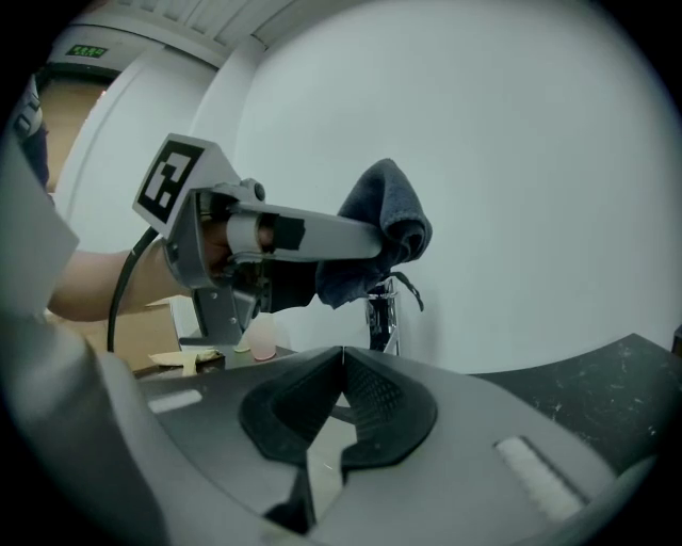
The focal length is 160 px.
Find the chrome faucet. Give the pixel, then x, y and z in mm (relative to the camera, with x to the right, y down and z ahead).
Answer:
(383, 315), at (47, 53, 182)

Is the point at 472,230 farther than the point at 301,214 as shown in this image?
Yes

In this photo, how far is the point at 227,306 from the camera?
0.361ft

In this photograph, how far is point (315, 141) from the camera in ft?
1.04

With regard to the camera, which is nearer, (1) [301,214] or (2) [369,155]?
(1) [301,214]

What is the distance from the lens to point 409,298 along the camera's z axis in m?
0.24

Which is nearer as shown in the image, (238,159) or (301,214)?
(301,214)

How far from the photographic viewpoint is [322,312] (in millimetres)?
327

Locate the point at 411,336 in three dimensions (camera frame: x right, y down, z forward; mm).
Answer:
(114, 110, 244)

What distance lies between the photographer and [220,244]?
10.5cm

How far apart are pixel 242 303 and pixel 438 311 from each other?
256 mm

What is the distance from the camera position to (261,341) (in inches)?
13.03

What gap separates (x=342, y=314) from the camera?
305 mm

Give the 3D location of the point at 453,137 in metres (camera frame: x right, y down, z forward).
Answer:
(0.184, -0.222, 0.189)

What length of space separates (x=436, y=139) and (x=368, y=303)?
11.47 inches

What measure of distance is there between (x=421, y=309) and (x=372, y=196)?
19.4 centimetres

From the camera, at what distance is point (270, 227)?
10.4cm

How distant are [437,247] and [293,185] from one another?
13.30 inches
